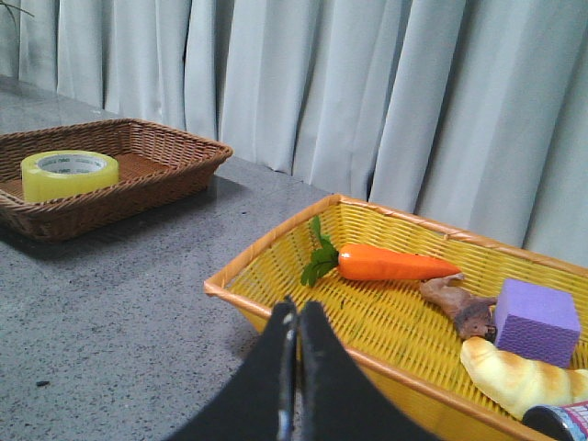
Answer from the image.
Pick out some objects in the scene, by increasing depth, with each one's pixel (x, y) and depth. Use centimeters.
1. bread roll: [516, 383], 35.1 cm
2. purple box: [534, 322], 38.8 cm
3. yellow basket: [404, 344], 42.2 cm
4. brown plush toy: [471, 315], 43.3 cm
5. orange carrot: [354, 261], 49.1 cm
6. yellow tape roll: [47, 175], 51.9 cm
7. brown wicker basket: [160, 164], 74.9 cm

